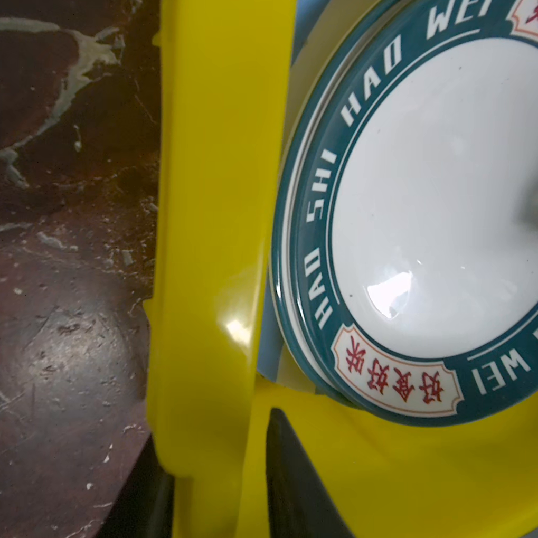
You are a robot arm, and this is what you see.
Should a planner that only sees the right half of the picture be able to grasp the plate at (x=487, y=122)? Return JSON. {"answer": "yes"}
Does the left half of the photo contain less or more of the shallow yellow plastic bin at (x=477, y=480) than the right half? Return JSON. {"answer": "less"}
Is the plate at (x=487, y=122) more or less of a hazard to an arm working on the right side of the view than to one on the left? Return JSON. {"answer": "more"}
